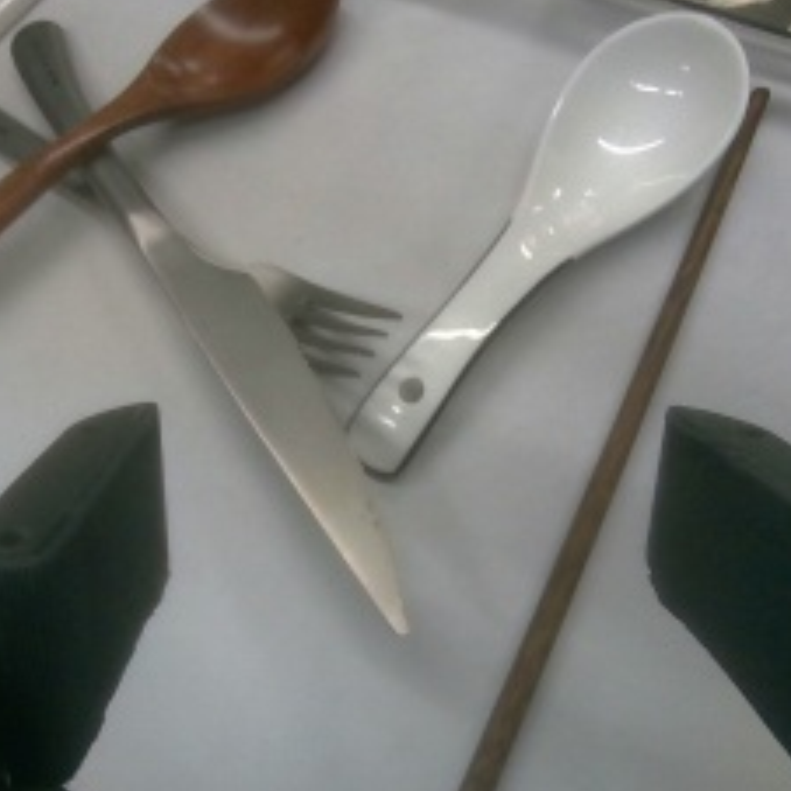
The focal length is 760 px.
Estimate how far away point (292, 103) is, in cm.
22.6
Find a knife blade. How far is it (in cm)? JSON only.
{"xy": [239, 330], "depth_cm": 18.1}
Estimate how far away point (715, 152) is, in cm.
18.3
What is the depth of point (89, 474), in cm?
8.1
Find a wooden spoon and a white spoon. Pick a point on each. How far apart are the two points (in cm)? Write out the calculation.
Wooden spoon: pixel (243, 43), depth ≈ 21.6 cm
White spoon: pixel (645, 113), depth ≈ 18.9 cm
Gap across the image ≈ 10.8 cm
Depth gap = 21.6 - 18.9 = 2.7 cm
Distance = √(gap across the image² + depth gap²) = √(10.8² + 2.7²) = 11.1 cm
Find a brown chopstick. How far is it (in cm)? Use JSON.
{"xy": [505, 719], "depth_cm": 15.5}
